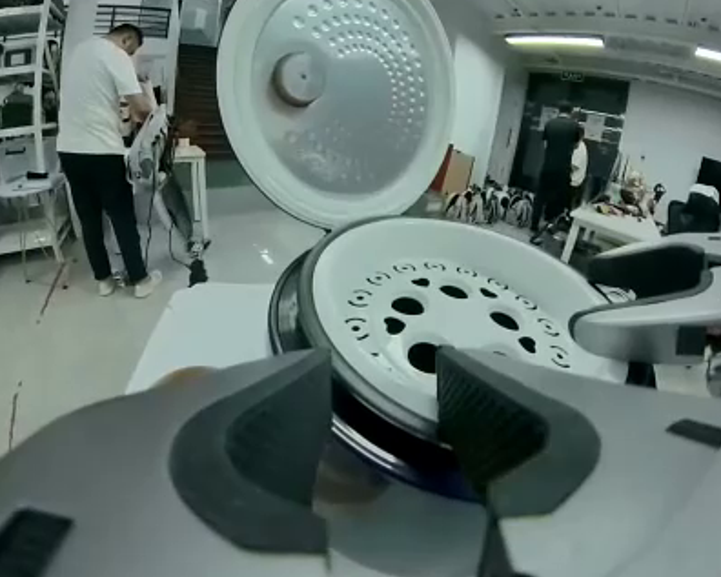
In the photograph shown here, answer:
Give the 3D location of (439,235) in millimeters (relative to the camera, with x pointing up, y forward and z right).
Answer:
(49, 251, 75)

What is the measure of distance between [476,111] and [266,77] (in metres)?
3.942

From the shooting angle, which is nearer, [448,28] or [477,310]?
[477,310]

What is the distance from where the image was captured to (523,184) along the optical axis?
14.127 feet

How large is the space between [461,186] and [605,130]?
2823 mm

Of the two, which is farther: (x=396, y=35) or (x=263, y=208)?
(x=263, y=208)

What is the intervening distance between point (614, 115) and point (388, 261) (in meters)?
5.299

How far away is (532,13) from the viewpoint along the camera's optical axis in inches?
72.39

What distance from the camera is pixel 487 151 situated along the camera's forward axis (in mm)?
3590

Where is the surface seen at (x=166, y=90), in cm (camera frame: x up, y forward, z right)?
(293.1, 317.7, -322.3)

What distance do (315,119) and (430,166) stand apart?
0.518ft

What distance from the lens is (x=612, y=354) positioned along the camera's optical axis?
117mm

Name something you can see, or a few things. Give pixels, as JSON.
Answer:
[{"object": "steamer tray", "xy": [450, 303]}, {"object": "person", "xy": [93, 155]}]

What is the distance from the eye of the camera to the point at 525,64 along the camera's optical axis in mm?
3038

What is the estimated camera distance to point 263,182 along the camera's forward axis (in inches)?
7.46

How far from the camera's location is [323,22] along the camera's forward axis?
158 millimetres

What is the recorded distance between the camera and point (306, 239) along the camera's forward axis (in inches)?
100.10

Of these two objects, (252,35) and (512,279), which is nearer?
(252,35)
